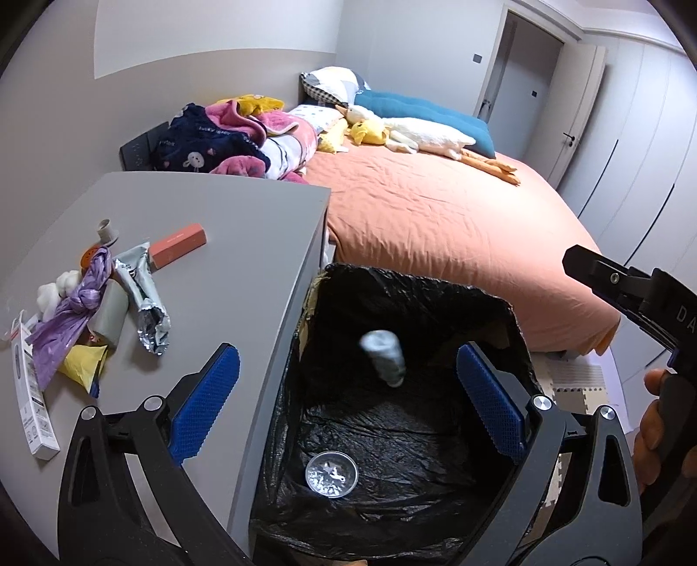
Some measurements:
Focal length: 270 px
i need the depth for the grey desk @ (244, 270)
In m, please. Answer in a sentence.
In this image, the depth of the grey desk @ (244, 270) is roughly 0.25 m.
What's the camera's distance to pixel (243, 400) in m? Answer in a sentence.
Looking through the camera, pixel (243, 400) is about 0.17 m away.
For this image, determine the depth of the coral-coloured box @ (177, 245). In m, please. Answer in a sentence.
The range from the camera to the coral-coloured box @ (177, 245) is 0.24 m.
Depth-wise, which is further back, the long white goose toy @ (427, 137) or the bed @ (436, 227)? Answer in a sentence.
In this photo, of the long white goose toy @ (427, 137) and the bed @ (436, 227), the more distant one is the long white goose toy.
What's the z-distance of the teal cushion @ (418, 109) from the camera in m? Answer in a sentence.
The teal cushion @ (418, 109) lies at roughly 1.53 m from the camera.
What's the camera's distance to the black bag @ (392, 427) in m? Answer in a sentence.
Measured from the camera, the black bag @ (392, 427) is 0.42 m away.
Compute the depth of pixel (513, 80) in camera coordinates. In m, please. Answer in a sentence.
The z-distance from the camera to pixel (513, 80) is 2.62 m.
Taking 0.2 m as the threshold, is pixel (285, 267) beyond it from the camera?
Yes.
